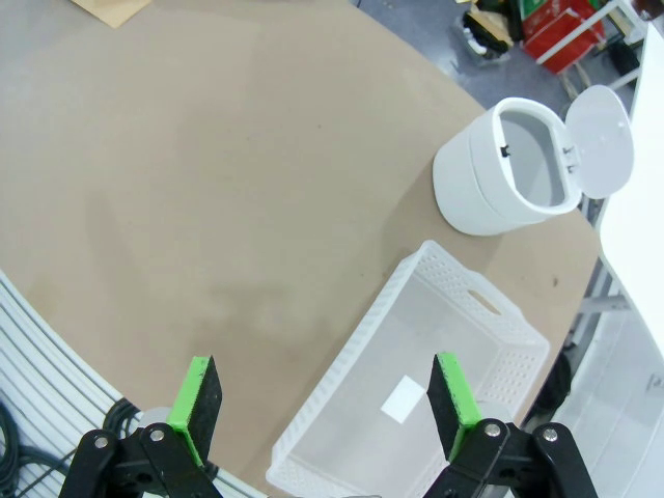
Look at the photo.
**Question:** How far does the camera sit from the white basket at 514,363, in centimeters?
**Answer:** 42.9cm.

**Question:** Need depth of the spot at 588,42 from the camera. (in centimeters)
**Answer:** 144.8cm.

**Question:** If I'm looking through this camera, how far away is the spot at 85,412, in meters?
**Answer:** 0.454m.

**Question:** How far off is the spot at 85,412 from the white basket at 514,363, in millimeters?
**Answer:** 616mm.

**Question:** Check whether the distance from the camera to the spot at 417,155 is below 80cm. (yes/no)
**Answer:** Yes.

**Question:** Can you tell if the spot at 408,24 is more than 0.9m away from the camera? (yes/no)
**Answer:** Yes.

